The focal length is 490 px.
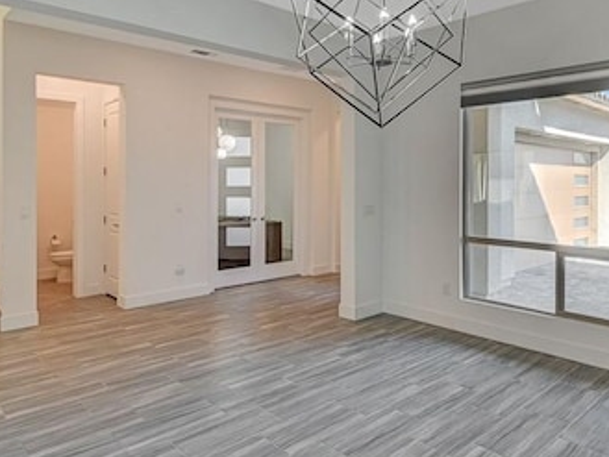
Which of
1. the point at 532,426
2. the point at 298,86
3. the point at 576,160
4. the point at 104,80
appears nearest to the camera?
the point at 532,426

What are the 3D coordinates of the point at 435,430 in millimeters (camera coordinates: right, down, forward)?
(750, 1119, 2853)

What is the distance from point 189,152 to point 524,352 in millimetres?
4211

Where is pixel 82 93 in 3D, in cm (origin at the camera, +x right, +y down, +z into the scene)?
(-281, -175, 634)

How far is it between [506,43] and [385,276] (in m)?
2.57

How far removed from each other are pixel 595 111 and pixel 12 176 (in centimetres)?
519

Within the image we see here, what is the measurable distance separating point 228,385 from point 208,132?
3537mm

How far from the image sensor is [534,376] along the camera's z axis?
11.6 ft

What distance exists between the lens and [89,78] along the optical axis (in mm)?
5171

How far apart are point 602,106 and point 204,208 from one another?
4.42 m

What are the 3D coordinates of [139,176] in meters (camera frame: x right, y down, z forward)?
(-1.82, -0.61, 5.61)

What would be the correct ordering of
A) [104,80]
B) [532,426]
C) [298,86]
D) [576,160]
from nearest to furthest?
1. [532,426]
2. [576,160]
3. [104,80]
4. [298,86]

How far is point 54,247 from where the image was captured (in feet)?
24.6

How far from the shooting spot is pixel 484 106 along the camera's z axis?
4291 mm

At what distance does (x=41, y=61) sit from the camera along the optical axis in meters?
4.88

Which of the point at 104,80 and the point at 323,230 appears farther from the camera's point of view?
the point at 323,230

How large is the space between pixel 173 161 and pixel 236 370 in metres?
2.98

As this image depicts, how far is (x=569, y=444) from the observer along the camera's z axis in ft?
8.72

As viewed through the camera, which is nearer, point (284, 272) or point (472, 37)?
point (472, 37)

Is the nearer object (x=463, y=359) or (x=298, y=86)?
(x=463, y=359)

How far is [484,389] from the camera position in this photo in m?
3.35

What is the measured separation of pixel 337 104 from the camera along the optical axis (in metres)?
7.50

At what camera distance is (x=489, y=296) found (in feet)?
14.7
